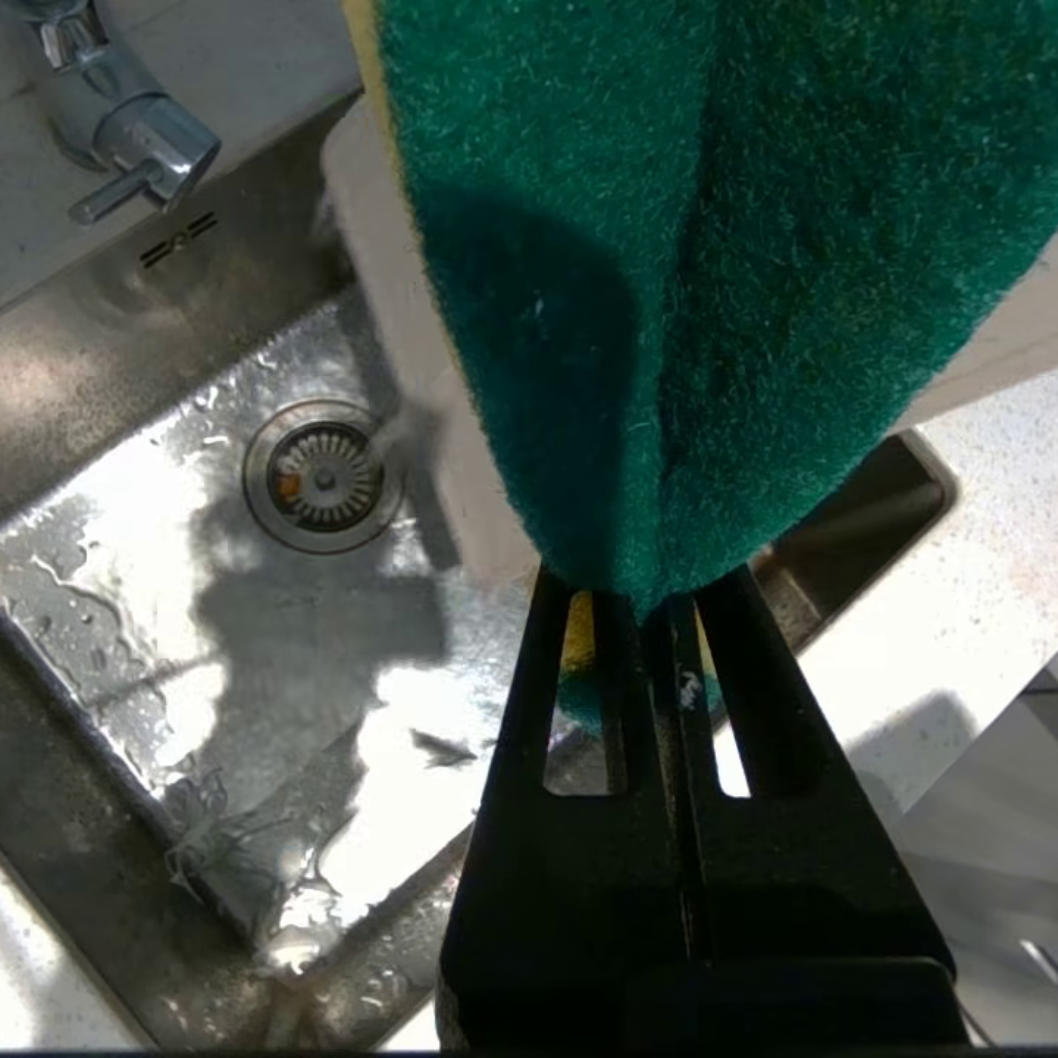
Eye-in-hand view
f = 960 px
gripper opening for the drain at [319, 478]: 4 inches.
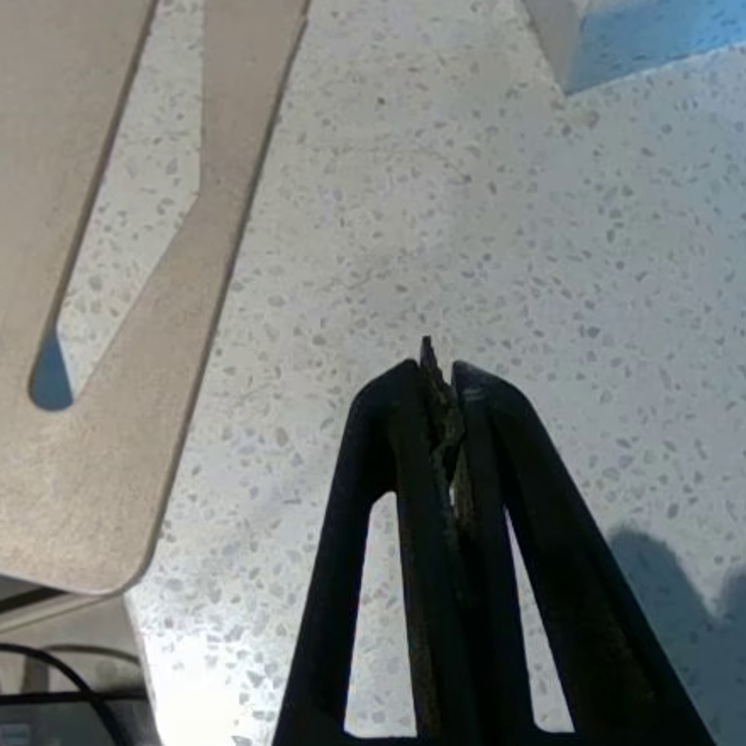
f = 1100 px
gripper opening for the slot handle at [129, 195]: 1 inch.
